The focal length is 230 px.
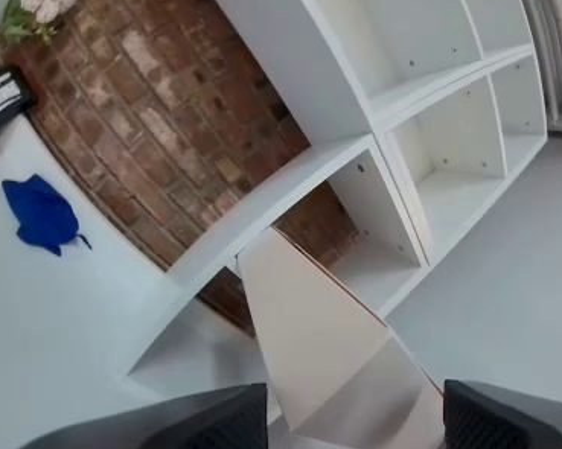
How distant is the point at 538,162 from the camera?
0.709 meters

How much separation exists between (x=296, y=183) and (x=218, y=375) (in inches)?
16.40

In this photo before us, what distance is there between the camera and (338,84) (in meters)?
0.290

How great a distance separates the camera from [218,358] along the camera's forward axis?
0.492 meters

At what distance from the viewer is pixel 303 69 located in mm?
337

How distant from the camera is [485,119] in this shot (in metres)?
0.366

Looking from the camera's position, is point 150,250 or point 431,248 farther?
point 150,250

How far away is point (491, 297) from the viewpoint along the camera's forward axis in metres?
0.465

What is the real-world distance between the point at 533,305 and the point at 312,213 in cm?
68.9

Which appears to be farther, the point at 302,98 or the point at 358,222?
the point at 358,222

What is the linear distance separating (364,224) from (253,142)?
0.318m

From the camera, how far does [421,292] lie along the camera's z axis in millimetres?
660

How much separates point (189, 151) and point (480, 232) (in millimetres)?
978

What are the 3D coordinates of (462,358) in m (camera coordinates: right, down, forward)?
(0.459, 0.345, 0.403)

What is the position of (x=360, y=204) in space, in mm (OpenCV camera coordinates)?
(156, -44, 451)

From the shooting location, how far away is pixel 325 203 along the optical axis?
629mm

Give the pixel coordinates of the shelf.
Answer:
[399,58]

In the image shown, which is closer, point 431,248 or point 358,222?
point 431,248
